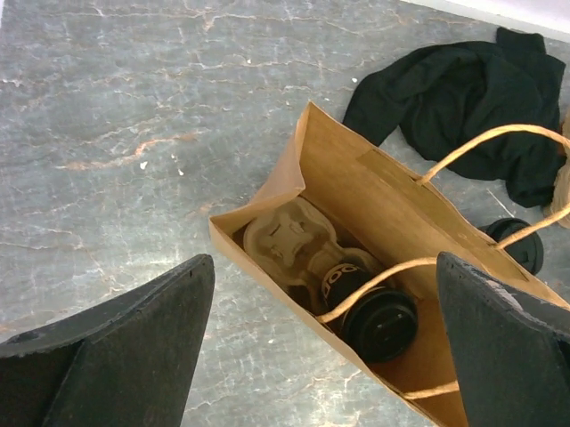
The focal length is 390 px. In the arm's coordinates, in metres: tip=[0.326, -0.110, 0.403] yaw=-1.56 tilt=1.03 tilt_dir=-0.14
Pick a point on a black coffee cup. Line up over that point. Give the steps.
Black coffee cup: at (378, 325)
Where the gripper would land: (259, 265)
Error right in the image ≈ 0.115 m
Error up in the image ≈ -0.063 m
Image right, in the arm's axes = (cos(yaw), sin(yaw)) = (cos(-1.56), sin(-1.56)) = (0.011, -1.000)
Image up, in the arm's axes = (-sin(yaw), cos(yaw)) = (1.000, 0.011)
Move = error right · image right + error up · image up = 0.115 · (0.011, -1.000) + (-0.063) · (1.000, 0.011) = (-0.062, -0.116) m
New position = tip + move = (0.326, -0.110) + (-0.062, -0.116) = (0.264, -0.226) m
Length of the move = √((-0.062)² + (-0.116)²) = 0.132 m
Lined up to begin with (within 0.02 m)? 0.132 ≥ 0.02, so no
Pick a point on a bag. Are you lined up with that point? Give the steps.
Bag: at (381, 202)
Where the gripper would land: (259, 265)
Error right in the image ≈ 0.092 m
Error up in the image ≈ 0.053 m
Image right, in the arm's axes = (cos(yaw), sin(yaw)) = (cos(-1.56), sin(-1.56)) = (0.011, -1.000)
Image up, in the arm's axes = (-sin(yaw), cos(yaw)) = (1.000, 0.011)
Move = error right · image right + error up · image up = 0.092 · (0.011, -1.000) + 0.053 · (1.000, 0.011) = (0.054, -0.091) m
New position = tip + move = (0.326, -0.110) + (0.054, -0.091) = (0.380, -0.201) m
Length of the move = √(0.054² + (-0.091)²) = 0.106 m
Lined up (within 0.02 m)? 0.106 ≥ 0.02, so no
